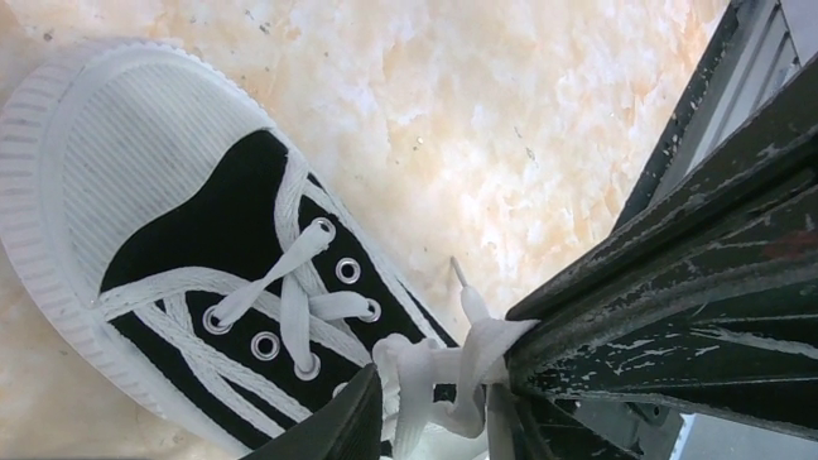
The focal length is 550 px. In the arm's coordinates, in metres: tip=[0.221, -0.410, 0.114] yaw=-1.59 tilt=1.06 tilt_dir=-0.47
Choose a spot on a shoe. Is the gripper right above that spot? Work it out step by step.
Shoe: pixel (202, 271)
Going straight down, the gripper lands at: (440, 374)
Error right in the picture ≈ -0.050 m
Error up in the picture ≈ 0.029 m
Picture right, in the arm's axes = (cos(yaw), sin(yaw)) = (cos(-1.59), sin(-1.59)) = (-0.019, -1.000)
Picture up, in the arm's axes = (-sin(yaw), cos(yaw)) = (1.000, -0.019)
Move = error right × picture right + error up × picture up = -0.050 × (-0.019, -1.000) + 0.029 × (1.000, -0.019) = (0.030, 0.049) m
Goal = tip + move = (0.221, -0.410) + (0.030, 0.049) = (0.251, -0.361) m
Length of the move = √(0.030² + 0.049²) = 0.057 m
Lined up (within 0.02 m)? 0.057 ≥ 0.02, so no
